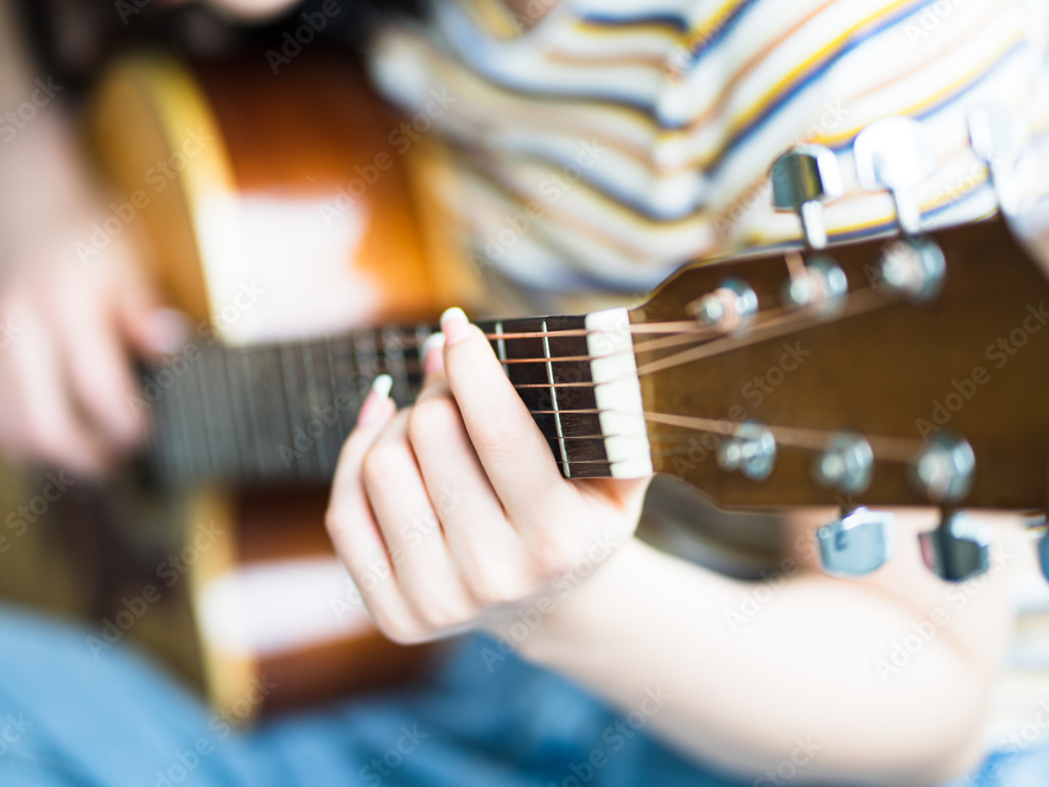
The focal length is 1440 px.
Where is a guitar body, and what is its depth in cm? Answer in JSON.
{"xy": [265, 274], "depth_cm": 64.0}
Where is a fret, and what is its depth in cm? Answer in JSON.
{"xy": [555, 404], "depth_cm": 40.7}
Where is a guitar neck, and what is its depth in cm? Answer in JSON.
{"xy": [334, 384], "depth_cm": 54.3}
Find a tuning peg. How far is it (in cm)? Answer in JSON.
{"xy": [896, 164], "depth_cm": 35.1}
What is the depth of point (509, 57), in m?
0.648
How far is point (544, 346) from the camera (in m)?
0.405
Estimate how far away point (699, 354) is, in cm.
38.9
